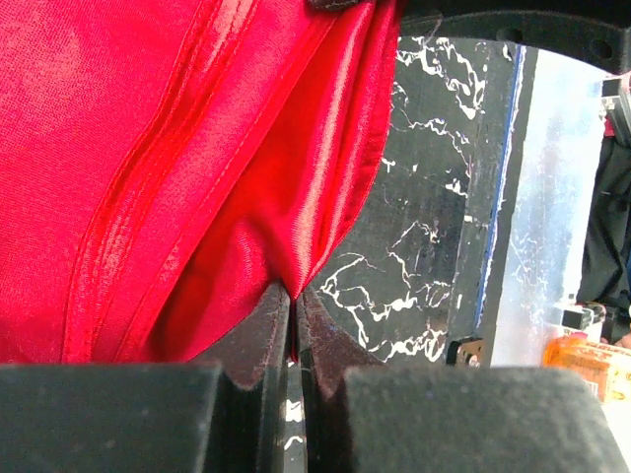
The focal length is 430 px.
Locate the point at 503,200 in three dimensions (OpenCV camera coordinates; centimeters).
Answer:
(19.2, -3.7, 44.3)

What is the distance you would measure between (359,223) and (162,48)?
14.9cm

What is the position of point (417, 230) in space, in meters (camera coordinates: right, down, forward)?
(0.075, -0.005, 0.316)

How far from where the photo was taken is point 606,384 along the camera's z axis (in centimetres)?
62.2

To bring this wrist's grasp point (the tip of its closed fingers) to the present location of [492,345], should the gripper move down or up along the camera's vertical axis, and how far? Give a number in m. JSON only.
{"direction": "down", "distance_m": 0.101}

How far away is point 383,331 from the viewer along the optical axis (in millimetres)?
295

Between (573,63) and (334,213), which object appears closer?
(334,213)

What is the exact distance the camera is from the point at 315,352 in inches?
3.37

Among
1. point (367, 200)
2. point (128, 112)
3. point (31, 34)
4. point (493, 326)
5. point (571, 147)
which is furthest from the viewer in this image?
point (571, 147)

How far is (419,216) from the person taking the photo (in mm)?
316

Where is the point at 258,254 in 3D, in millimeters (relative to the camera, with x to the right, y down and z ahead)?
(-19, 6, 142)

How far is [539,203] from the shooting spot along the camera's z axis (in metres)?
0.55

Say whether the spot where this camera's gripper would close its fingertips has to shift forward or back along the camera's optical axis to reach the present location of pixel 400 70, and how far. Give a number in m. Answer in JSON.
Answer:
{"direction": "forward", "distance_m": 0.126}

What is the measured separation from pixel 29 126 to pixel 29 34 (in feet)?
0.09

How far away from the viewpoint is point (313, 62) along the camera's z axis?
0.16 meters

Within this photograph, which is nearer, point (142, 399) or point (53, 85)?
point (142, 399)

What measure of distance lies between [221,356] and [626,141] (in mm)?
1154

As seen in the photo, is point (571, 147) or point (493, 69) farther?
point (571, 147)

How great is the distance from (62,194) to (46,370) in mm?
122

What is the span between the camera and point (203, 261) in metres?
0.15

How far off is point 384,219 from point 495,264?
0.23m

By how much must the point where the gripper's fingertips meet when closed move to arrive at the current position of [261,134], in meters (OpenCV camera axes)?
(-0.012, -0.058, 0.012)

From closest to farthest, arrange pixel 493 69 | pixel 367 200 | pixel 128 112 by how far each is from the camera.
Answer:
pixel 128 112
pixel 367 200
pixel 493 69

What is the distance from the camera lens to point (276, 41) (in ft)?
0.55

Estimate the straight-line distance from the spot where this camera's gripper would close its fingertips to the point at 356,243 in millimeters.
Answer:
117

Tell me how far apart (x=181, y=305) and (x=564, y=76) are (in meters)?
0.61

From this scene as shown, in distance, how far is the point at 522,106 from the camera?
0.45 m
